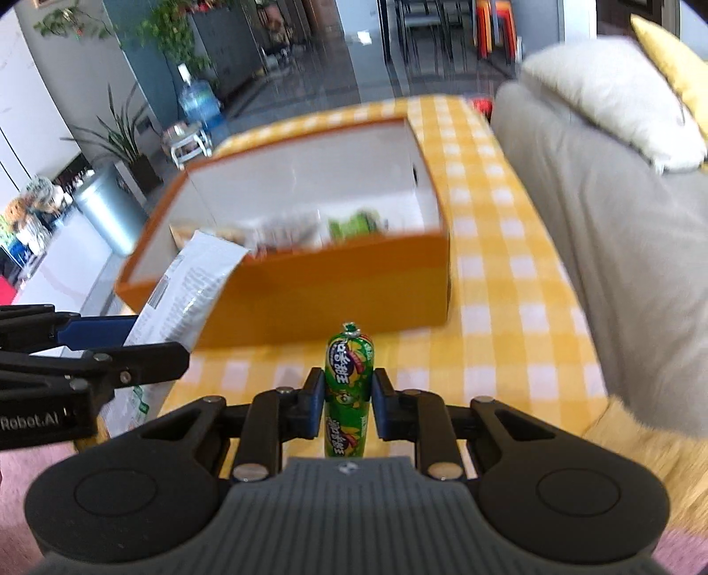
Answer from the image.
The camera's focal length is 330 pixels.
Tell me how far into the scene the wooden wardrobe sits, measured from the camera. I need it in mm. wooden wardrobe not found
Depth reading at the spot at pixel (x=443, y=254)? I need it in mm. 190 millimetres
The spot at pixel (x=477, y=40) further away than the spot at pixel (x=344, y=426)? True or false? true
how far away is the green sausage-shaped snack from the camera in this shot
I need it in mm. 120 millimetres
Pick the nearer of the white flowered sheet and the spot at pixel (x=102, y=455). no white flowered sheet in this image
